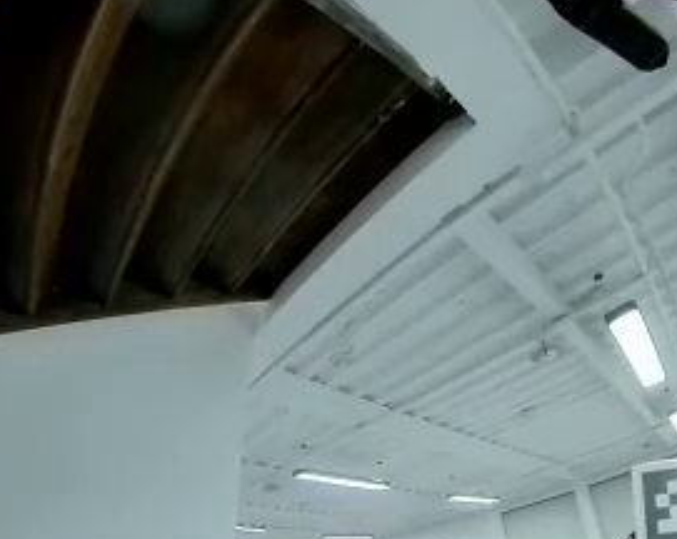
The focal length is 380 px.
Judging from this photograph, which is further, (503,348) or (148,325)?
(503,348)

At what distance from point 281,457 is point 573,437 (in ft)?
10.849

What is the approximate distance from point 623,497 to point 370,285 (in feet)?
17.658

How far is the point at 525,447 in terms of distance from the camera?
3541mm

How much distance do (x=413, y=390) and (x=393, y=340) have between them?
27.74 inches

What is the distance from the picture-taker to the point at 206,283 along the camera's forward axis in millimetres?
1729

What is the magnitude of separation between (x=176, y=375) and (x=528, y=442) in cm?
368.3

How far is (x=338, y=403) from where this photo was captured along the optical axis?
9.363ft

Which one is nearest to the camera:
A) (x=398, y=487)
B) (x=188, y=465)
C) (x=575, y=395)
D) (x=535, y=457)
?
(x=188, y=465)

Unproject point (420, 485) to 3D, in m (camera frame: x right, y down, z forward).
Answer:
(1.017, 2.805, 4.284)

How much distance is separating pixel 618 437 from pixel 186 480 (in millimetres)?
4728

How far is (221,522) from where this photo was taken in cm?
124.5

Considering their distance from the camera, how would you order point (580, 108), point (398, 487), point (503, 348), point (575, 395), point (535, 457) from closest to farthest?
1. point (580, 108)
2. point (503, 348)
3. point (575, 395)
4. point (535, 457)
5. point (398, 487)

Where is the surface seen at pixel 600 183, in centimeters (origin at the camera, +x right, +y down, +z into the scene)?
(98.4, -38.8, 127.6)

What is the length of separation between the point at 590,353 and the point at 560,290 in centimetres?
53.1

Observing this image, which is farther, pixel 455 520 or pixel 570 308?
pixel 455 520

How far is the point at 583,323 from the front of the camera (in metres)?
1.989

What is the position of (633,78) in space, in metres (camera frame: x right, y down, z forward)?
(0.918, -0.703, 1.016)

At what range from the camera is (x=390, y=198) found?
1.415m

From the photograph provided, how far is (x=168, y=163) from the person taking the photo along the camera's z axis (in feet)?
3.333

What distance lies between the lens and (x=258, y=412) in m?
2.978

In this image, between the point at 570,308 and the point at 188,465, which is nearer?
the point at 188,465

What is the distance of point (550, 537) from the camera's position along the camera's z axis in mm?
4121
